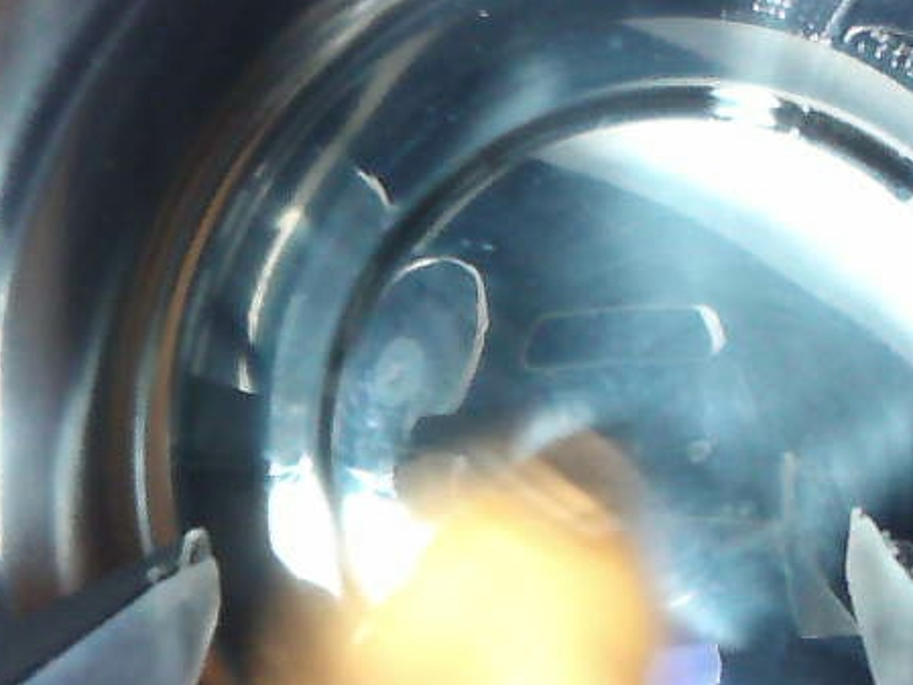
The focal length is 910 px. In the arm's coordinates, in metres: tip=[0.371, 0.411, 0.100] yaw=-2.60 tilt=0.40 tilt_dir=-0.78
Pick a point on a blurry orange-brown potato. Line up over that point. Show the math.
Blurry orange-brown potato: at (454, 679)
Going straight down, the gripper lands at: (562, 515)
Gap right in the image ≈ -0.017 m
Gap up in the image ≈ -0.027 m
Image right, in the arm's axes = (cos(yaw), sin(yaw)) = (cos(-2.60), sin(-2.60)) = (-0.857, -0.516)
Image up, in the arm's axes = (-sin(yaw), cos(yaw)) = (0.516, -0.857)
Move = gap right * image right + gap up * image up = -0.017 * (-0.857, -0.516) + (-0.027) * (0.516, -0.857) = (0.001, 0.032) m
New position = tip + move = (0.371, 0.411) + (0.001, 0.032) = (0.372, 0.443) m
Length of the move = sqrt(0.001^2 + 0.032^2) = 0.032 m
Already lined up (within 0.02 m)? 0.032 >= 0.02, so no
